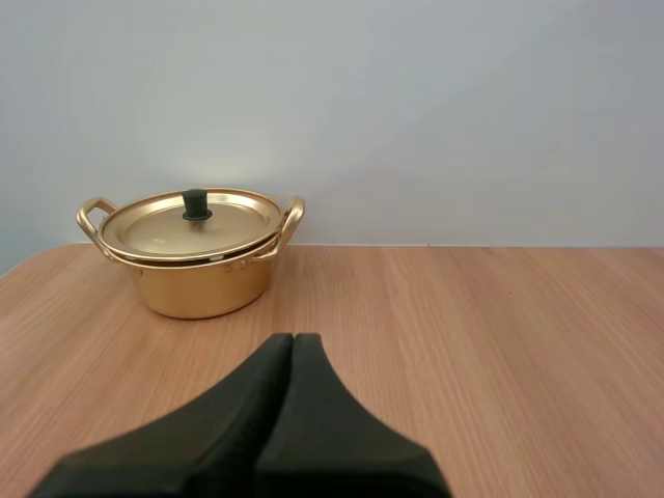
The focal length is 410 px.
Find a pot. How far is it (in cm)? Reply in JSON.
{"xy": [197, 256], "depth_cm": 31.9}
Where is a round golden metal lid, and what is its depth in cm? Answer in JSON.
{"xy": [153, 228], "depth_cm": 36.9}
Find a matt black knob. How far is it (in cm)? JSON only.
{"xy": [194, 197], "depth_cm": 39.3}
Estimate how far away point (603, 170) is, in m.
0.47
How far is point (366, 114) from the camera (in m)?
0.43
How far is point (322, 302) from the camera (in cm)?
39.9
